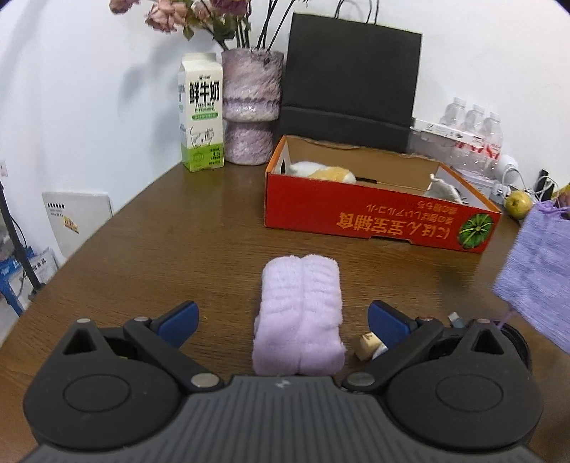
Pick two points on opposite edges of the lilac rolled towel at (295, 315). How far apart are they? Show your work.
True size ≈ 5.2 cm
Edge pixels: (258, 315), (342, 315)
Size in the image = 342 - 258 = 84 px
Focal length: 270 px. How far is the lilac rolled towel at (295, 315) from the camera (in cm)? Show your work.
Distance from the camera = focal length × true size / size in the image = 270 × 5.2 / 84 = 16.7 cm
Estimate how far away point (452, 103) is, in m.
0.479
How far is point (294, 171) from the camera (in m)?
0.394
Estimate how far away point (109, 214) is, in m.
0.763
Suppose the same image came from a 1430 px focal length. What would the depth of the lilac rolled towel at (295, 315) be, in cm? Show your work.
Distance from the camera = focal length × true size / size in the image = 1430 × 5.2 / 84 = 88.5 cm
